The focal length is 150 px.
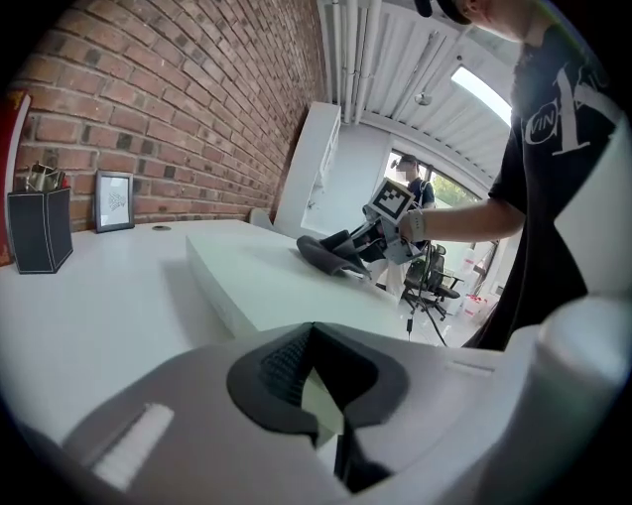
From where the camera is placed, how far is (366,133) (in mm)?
2180

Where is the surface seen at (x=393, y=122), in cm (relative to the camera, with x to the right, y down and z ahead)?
(142.0, -236.6, 203.0)

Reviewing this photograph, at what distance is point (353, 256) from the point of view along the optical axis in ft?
1.01

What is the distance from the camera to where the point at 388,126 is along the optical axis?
2.06 m

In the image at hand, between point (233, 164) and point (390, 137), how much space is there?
2.92 metres

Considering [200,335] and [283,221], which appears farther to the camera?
[283,221]

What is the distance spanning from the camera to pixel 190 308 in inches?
6.01

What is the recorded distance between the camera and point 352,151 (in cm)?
225.1

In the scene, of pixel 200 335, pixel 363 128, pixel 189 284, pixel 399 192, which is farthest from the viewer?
pixel 363 128

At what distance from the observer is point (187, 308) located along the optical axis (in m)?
0.15

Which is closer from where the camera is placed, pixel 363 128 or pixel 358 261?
pixel 358 261

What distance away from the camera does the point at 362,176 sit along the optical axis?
233.9cm

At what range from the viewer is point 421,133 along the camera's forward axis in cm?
202.9

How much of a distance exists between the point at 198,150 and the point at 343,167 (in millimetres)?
2352

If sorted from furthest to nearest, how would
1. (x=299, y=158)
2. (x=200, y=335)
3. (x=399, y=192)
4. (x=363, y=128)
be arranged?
(x=363, y=128)
(x=299, y=158)
(x=399, y=192)
(x=200, y=335)

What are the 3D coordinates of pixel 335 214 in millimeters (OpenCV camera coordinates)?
(334, -636, 2461)

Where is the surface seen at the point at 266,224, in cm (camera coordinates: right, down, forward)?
(-39.2, -22.0, 113.8)

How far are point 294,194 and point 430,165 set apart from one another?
3280mm

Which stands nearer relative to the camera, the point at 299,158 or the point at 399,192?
the point at 399,192

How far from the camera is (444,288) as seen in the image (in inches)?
89.22

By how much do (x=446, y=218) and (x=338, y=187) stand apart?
2382mm

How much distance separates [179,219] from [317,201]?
161.7 cm

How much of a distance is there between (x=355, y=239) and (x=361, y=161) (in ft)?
8.64
